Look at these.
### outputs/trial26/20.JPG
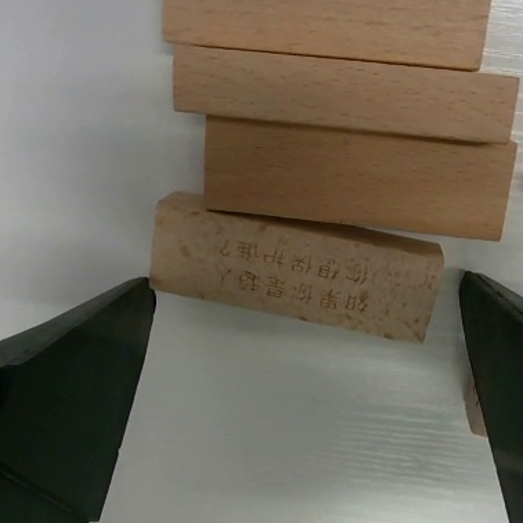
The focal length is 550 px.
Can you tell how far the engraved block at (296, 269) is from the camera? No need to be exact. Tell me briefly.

About 14 cm from the camera.

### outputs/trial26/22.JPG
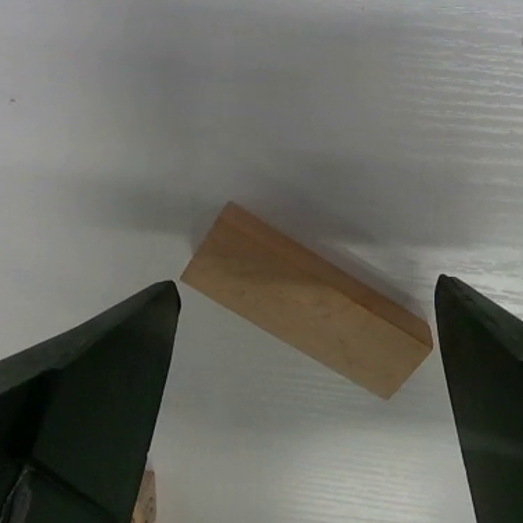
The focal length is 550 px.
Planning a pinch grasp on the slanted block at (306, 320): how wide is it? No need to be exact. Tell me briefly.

Approximately 3 cm.

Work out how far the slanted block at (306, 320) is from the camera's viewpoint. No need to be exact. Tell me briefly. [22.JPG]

Estimated at 16 cm.

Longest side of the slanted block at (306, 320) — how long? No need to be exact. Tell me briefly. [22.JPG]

7 cm, roughly.

